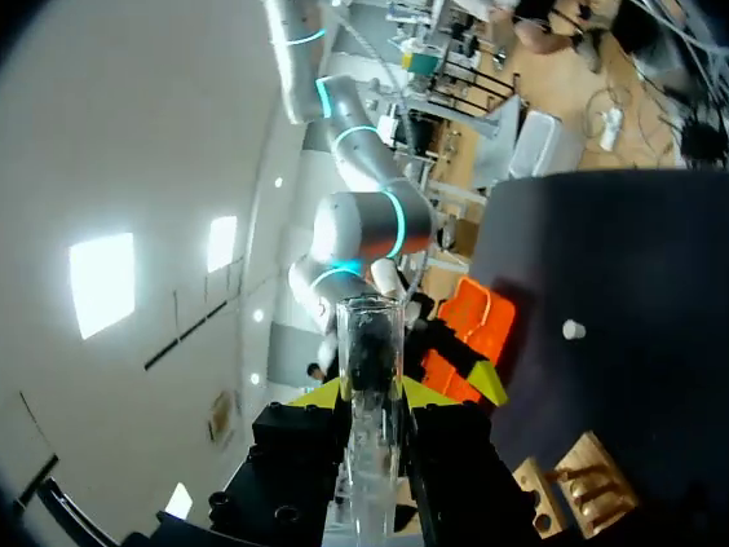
[request] Check whether the tube at (370, 380) lies at a greater depth than pixel (553, 151). Reply YES or NO.
[reply] NO
[request] Check whether pixel (405, 45) lies at a greater depth than pixel (260, 64). Reply YES or NO.
[reply] YES
[request] Check whether pixel (273, 233) lies at a greater depth than pixel (451, 141). Reply YES or NO.
[reply] YES
